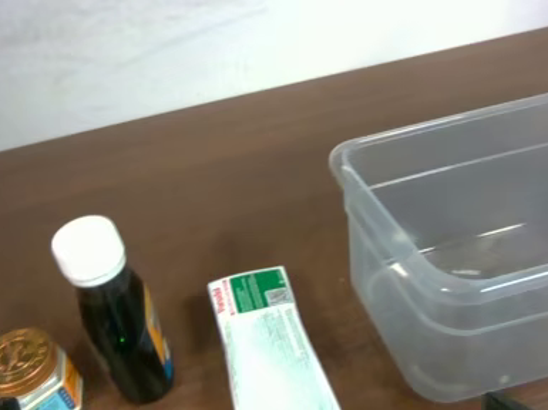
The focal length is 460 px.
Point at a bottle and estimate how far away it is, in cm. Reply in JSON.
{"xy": [128, 340], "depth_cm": 23.6}
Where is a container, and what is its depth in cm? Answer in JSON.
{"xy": [530, 248], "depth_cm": 32.4}
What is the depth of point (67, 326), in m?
0.33
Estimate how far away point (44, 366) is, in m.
0.24
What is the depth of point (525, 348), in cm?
22.5
